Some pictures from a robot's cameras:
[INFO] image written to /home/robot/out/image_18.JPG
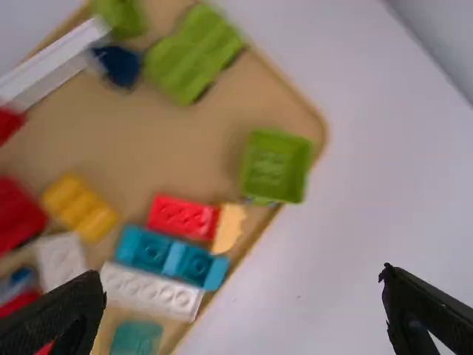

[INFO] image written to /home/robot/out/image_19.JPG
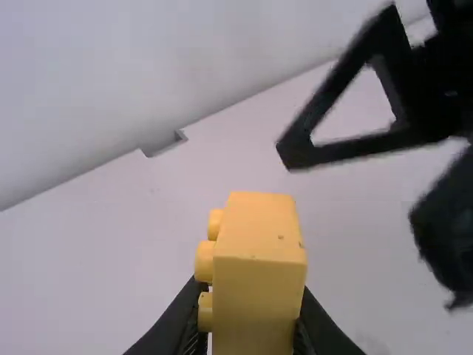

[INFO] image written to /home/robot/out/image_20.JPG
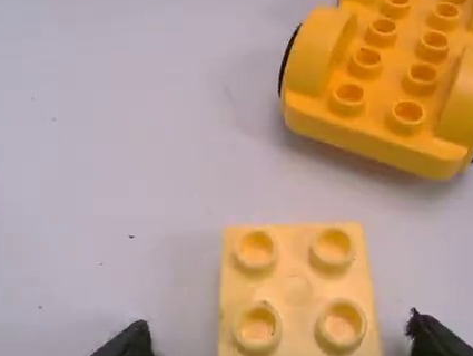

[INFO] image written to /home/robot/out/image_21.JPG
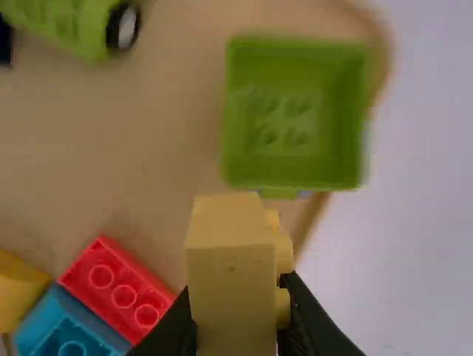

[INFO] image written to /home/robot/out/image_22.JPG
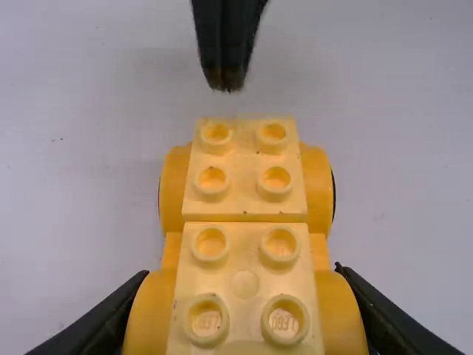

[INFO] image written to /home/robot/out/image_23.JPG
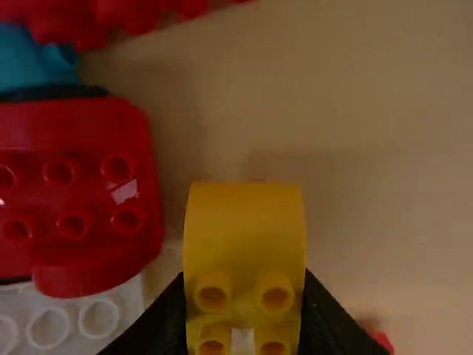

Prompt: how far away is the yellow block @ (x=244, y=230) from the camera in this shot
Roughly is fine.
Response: About 74 millimetres.

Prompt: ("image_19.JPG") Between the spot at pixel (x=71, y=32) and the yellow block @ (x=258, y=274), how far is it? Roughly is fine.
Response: About 366 millimetres.

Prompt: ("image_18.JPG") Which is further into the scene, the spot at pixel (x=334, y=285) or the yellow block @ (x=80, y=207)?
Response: The spot at pixel (x=334, y=285).

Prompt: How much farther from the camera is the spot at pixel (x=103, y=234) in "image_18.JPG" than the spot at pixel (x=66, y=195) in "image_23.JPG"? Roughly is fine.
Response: 184 millimetres.

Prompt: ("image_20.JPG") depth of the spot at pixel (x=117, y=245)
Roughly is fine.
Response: About 122 millimetres.

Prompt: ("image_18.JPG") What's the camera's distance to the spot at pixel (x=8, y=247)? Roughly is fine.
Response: About 227 millimetres.

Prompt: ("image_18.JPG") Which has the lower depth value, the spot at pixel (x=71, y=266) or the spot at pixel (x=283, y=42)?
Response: The spot at pixel (x=71, y=266).

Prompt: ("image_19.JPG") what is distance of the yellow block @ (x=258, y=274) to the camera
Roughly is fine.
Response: About 57 millimetres.

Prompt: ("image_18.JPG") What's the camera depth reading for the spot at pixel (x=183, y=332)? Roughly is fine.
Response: About 286 millimetres.

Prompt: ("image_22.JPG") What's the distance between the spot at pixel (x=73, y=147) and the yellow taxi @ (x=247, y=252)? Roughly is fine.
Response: About 117 millimetres.

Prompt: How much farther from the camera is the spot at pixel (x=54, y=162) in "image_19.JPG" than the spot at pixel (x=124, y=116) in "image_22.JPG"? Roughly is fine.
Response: 230 millimetres.

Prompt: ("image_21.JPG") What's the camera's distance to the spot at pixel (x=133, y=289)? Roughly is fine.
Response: About 157 millimetres.

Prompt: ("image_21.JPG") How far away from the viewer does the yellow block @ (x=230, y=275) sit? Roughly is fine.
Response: About 66 millimetres.

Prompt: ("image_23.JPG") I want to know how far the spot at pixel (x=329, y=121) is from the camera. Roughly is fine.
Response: About 98 millimetres.

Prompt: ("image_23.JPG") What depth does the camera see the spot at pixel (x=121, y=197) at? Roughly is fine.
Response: About 83 millimetres.

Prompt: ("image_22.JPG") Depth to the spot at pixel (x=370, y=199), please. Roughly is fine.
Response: About 124 millimetres.

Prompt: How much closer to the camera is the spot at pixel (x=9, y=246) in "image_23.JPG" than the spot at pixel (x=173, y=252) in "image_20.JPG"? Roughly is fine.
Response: 37 millimetres.

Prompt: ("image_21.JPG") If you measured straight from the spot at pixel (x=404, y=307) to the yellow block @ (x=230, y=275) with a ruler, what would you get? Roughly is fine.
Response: About 173 millimetres.

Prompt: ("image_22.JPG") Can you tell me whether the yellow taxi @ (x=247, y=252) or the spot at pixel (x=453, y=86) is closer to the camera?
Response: The yellow taxi @ (x=247, y=252).

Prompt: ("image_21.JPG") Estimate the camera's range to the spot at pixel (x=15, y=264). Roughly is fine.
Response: About 156 millimetres.

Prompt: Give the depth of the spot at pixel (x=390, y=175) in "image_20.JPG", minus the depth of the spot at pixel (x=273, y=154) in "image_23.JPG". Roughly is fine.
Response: 26 millimetres.

